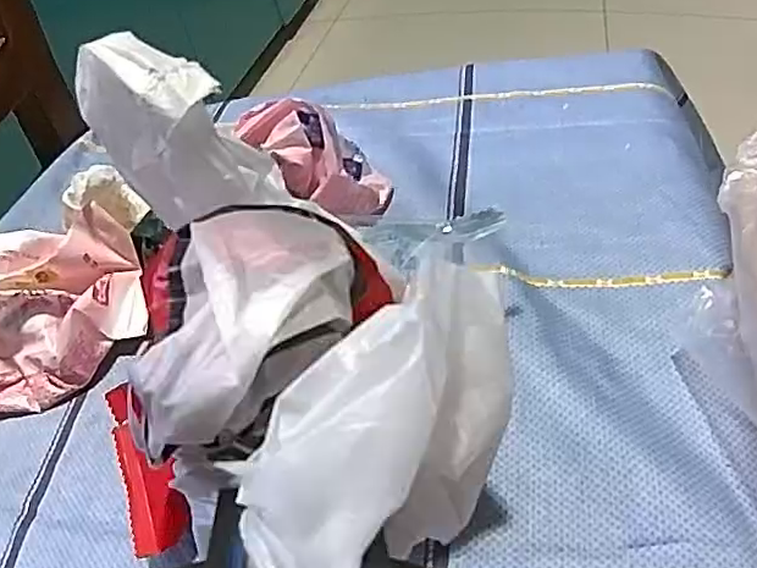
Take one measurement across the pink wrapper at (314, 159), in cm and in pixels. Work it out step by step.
Actual span: about 7.1 cm
Edges: (264, 105), (366, 214)
Span in pixels = sqrt((366 - 264)^2 + (214 - 105)^2) = 149 px
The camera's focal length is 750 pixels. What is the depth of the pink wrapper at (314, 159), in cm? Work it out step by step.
Depth = focal length * actual span / span in pixels = 750 * 7.1 / 149 = 35.7 cm
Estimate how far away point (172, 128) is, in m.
0.140
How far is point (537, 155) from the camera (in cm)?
34.9
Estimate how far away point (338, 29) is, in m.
1.642
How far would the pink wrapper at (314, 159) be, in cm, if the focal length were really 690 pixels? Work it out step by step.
Depth = focal length * actual span / span in pixels = 690 * 7.1 / 149 = 32.9 cm
